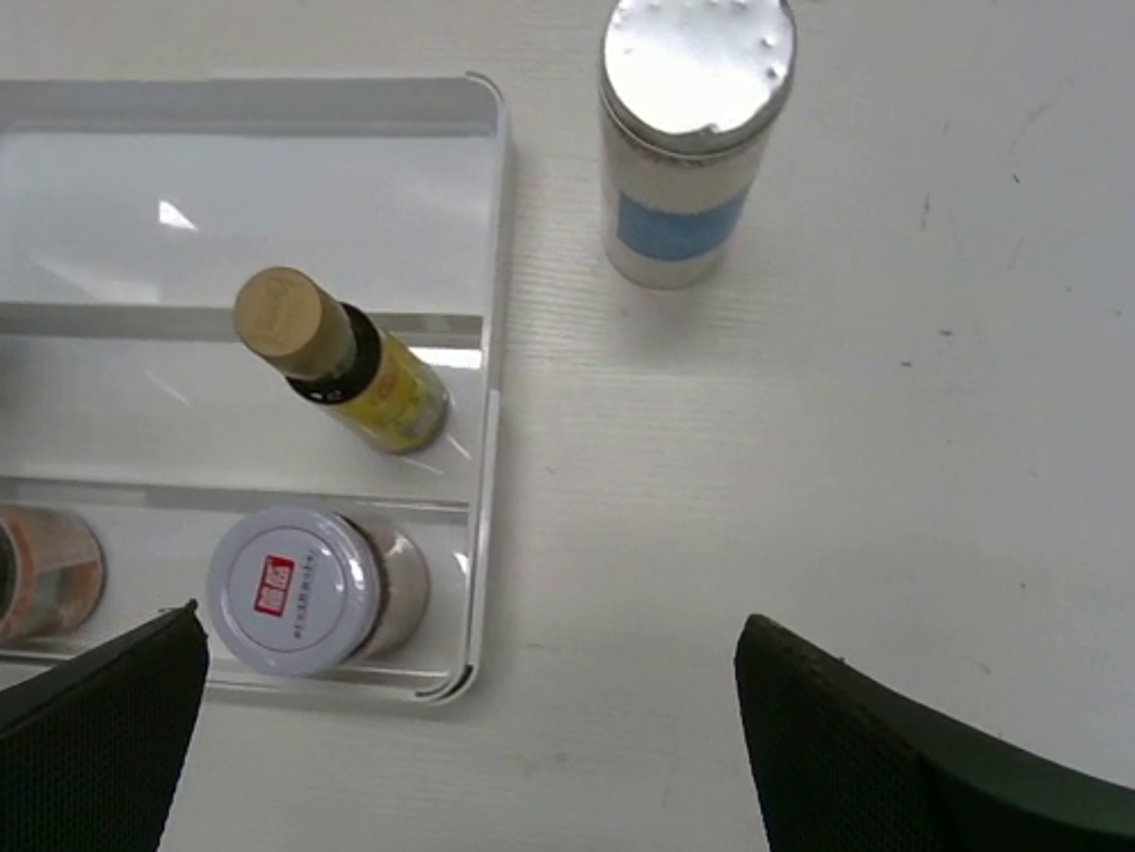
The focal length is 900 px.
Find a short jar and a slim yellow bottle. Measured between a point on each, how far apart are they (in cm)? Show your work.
Short jar: pixel (314, 590), depth: about 31.6 cm
Slim yellow bottle: pixel (339, 362), depth: about 28.9 cm
Offset in the image plane: about 7.7 cm
Depth offset = 31.6 - 28.9 = 2.7 cm
Distance = sqrt(offset in the image plane^2 + depth offset^2) = sqrt(7.7^2 + 2.7^2) = 8.2 cm
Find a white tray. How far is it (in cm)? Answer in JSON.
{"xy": [85, 382], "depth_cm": 43.4}
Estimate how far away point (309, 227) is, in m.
0.42
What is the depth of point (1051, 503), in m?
0.39
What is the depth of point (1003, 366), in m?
0.39
